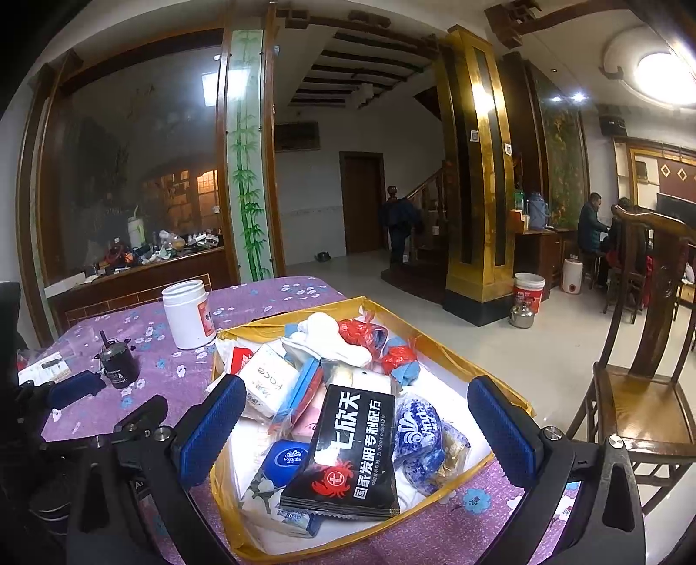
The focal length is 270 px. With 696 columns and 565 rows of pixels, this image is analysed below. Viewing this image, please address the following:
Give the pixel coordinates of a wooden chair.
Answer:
[640,391]

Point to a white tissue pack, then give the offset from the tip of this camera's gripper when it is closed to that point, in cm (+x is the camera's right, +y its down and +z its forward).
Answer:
(270, 383), offset (-7.8, 4.0, 9.8)

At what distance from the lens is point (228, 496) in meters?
0.131

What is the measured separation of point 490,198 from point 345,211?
3.436 meters

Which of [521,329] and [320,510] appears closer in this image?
[320,510]

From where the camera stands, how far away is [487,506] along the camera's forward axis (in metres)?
0.128

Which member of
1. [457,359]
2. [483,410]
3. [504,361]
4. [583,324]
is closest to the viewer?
[483,410]

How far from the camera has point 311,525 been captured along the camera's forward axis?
0.393 ft

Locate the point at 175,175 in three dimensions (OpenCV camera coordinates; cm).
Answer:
(-95.3, -65.8, 107.5)

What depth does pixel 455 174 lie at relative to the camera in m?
1.890

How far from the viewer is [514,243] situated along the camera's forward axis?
212.8 centimetres

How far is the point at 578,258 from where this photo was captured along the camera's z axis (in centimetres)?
244.9

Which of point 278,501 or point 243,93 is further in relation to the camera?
point 243,93

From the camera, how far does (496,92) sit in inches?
58.05

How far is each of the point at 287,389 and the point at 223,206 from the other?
3.922 ft

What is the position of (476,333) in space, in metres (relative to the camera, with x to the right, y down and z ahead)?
(0.939, 0.261, 1.907)

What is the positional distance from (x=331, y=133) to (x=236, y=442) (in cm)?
514.1

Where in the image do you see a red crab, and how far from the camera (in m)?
(336, 480), 0.132 m

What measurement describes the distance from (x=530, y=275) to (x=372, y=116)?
422.2cm

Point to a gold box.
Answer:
[513,398]

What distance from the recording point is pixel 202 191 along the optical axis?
1161 mm
